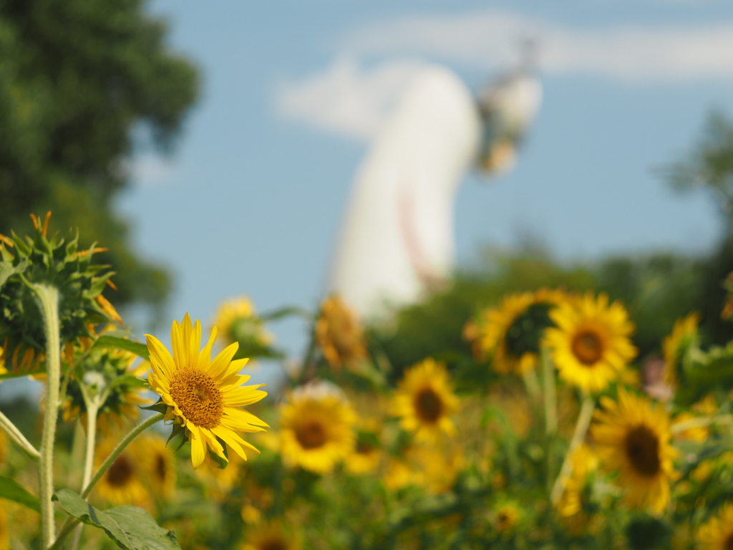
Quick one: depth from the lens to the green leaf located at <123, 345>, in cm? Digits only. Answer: 111.6
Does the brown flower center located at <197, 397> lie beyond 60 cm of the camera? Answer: Yep.
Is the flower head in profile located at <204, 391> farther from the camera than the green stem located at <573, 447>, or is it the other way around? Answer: green stem
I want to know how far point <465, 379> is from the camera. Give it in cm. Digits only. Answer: 185.2
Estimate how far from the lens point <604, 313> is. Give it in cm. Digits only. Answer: 186.1
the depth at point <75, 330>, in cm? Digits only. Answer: 115.9
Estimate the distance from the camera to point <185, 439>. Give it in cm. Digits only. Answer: 100.1
